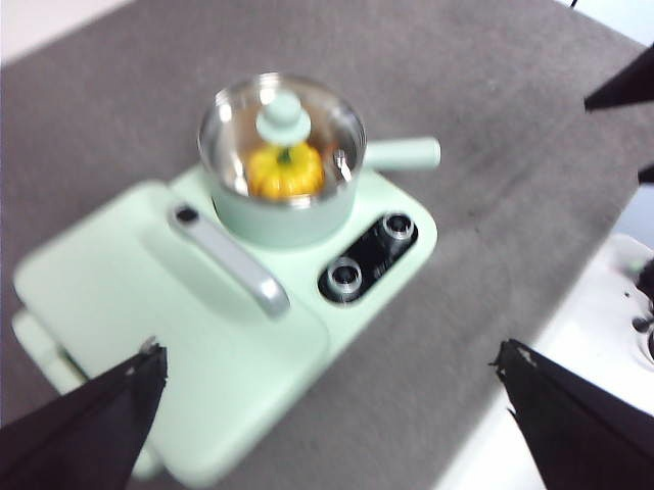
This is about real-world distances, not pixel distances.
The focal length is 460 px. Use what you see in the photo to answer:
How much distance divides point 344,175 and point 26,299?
30.5cm

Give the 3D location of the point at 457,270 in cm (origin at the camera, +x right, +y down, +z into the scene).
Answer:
(14.4, 2.9, 54.5)

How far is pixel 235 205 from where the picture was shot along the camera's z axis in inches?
16.53

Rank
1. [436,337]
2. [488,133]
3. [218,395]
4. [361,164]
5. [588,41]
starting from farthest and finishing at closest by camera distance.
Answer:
[588,41] > [488,133] > [436,337] > [361,164] > [218,395]

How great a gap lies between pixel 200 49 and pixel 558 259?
57.6 centimetres

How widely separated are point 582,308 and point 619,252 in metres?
0.102

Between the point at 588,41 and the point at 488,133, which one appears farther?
the point at 588,41

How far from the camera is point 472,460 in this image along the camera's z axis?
1.457ft

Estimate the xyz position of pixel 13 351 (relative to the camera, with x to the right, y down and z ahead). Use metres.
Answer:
(-0.319, 0.106, 0.462)

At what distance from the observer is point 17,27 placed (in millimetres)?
635

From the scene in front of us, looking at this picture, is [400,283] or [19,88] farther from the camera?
[19,88]

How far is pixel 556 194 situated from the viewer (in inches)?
24.18

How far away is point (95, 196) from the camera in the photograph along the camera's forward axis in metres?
0.553

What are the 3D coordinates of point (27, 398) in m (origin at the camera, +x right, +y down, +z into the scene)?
(-0.293, 0.146, 0.442)

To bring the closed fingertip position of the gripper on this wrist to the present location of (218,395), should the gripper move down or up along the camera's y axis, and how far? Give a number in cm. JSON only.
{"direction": "down", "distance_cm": 9.0}

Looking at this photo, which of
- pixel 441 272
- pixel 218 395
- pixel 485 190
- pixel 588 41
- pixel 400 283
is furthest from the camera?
pixel 588 41

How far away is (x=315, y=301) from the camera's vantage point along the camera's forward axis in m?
0.450

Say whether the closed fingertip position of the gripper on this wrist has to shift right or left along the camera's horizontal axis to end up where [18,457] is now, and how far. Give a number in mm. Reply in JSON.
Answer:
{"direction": "left", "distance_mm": 51}

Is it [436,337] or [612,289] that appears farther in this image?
[612,289]

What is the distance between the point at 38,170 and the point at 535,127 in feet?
2.174

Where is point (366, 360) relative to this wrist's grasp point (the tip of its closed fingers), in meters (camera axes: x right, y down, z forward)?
(0.032, 0.091, 0.360)

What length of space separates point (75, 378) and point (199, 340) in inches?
4.15

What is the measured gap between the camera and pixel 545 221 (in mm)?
591

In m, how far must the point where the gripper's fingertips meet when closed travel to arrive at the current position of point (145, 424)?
0.049

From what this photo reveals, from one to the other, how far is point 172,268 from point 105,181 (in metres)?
0.217

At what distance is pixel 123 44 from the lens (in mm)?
685

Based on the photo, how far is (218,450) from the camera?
0.354 m
